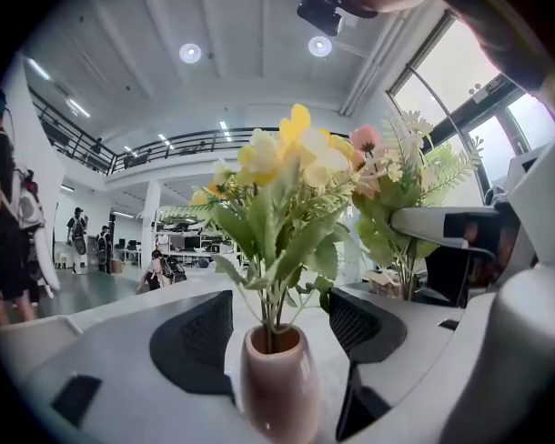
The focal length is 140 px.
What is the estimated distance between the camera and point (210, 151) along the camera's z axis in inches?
111.44

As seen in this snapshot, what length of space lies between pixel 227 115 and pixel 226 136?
1584 millimetres

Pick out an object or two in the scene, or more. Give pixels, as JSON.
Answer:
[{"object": "small pink vase", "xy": [276, 383]}]

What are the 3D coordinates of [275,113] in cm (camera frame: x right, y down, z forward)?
(-8.7, -304.4, 327.7)

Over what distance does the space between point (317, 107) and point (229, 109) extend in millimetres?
2698

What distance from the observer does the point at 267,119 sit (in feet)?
10.613

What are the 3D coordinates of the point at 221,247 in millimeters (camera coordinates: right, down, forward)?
(-1066, 474, 2503)

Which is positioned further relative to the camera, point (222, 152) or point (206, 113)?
point (206, 113)

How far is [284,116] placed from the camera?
3264 millimetres

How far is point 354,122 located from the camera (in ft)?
11.068

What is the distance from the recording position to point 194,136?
288.9 cm

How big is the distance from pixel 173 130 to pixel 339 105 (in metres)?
5.741

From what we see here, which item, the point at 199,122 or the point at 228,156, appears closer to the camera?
the point at 228,156

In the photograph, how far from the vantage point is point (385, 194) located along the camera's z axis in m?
0.114

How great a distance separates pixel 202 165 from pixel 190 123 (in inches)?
115.28

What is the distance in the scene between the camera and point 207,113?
3486 millimetres

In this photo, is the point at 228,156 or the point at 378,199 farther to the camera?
the point at 228,156

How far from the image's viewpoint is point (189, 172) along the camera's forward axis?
249.9cm
